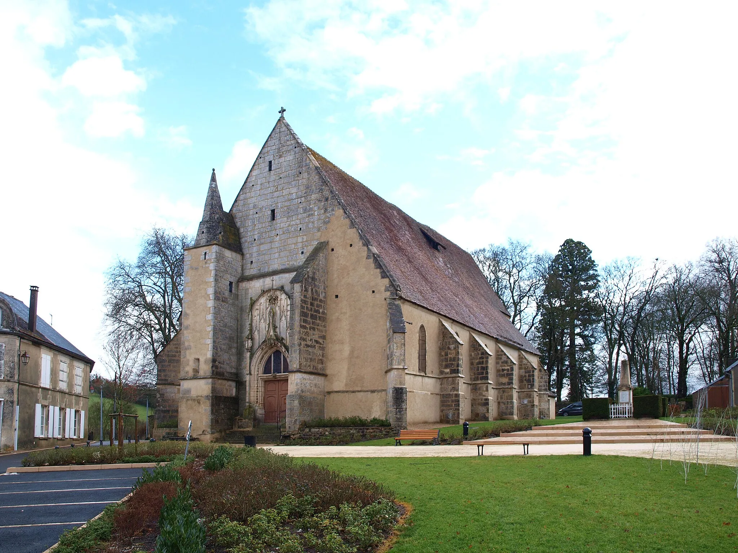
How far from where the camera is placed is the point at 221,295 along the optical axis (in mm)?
29672

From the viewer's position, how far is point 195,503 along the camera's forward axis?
10.5 metres

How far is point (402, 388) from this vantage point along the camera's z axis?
24.7 m

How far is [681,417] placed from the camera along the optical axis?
1063 inches

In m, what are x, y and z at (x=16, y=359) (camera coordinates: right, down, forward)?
(-14.64, 3.44, 27.11)

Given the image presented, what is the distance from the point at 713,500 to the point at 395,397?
15.6 meters

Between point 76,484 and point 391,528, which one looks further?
point 76,484

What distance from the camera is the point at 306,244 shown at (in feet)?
96.0

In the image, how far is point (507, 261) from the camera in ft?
192

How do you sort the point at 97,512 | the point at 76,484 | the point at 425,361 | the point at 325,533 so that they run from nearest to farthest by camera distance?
the point at 325,533 < the point at 97,512 < the point at 76,484 < the point at 425,361

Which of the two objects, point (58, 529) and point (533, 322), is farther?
point (533, 322)

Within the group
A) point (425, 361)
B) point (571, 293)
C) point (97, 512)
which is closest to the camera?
point (97, 512)

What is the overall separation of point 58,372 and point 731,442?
97.1ft

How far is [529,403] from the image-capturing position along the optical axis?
3722cm

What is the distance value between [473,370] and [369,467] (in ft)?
61.9

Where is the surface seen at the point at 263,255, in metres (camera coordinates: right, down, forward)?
(-4.92, -0.98, 30.50)

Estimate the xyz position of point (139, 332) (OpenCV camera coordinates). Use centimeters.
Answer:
(-1422, 349, 4047)

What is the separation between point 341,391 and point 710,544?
20.0 meters

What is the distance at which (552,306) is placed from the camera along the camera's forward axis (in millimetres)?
52875

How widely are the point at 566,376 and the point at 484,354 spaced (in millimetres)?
24798

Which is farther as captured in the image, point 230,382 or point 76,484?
point 230,382

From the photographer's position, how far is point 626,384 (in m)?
27.7

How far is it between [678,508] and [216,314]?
2291 cm
